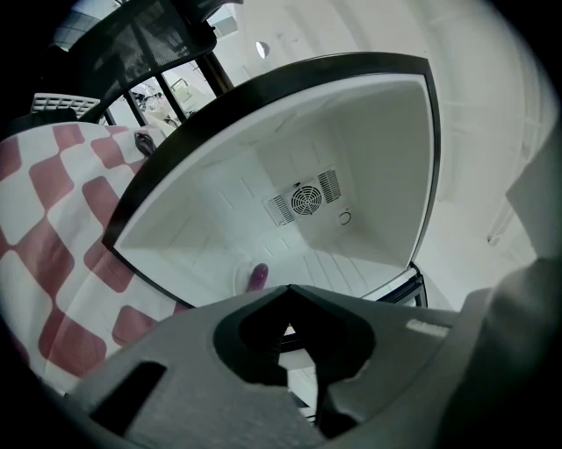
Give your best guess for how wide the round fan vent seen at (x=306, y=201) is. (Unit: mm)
87 mm

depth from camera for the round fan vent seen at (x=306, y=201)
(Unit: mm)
357 mm

